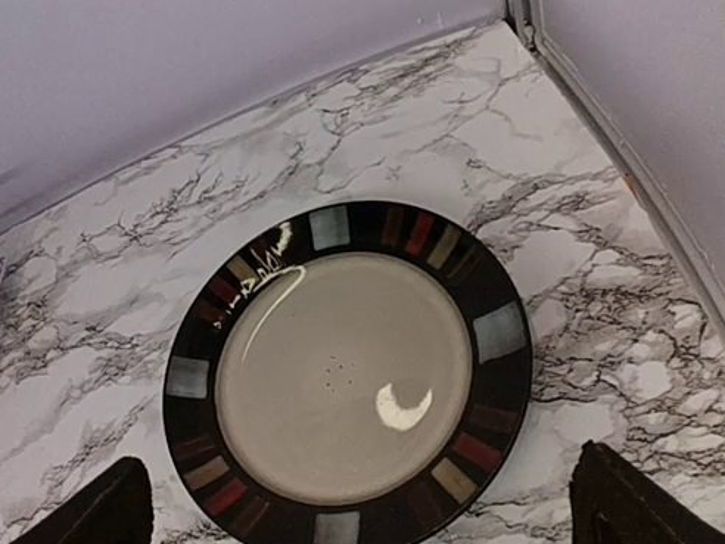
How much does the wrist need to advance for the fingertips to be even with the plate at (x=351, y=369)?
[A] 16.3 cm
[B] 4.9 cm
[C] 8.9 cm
[A]
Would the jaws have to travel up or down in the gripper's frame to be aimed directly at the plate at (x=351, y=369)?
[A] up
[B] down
[B]
